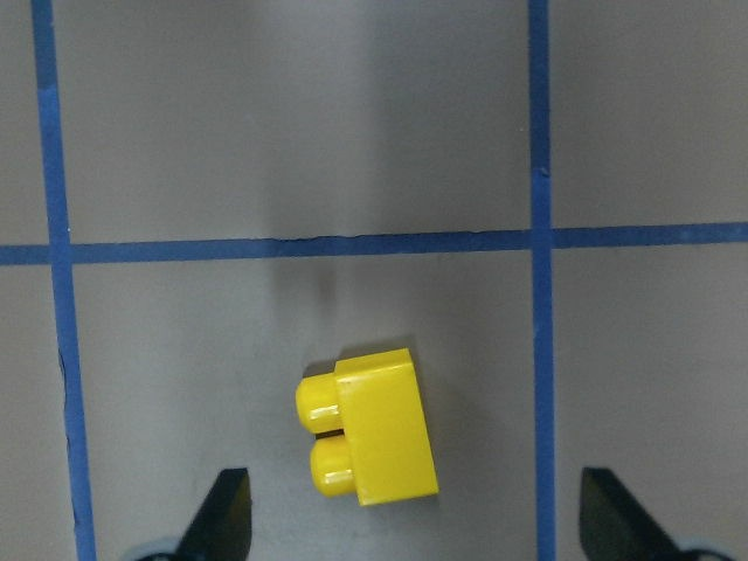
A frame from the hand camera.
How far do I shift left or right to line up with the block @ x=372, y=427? 0.015 m left, approximately.
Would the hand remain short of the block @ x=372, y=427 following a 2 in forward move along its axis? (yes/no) yes
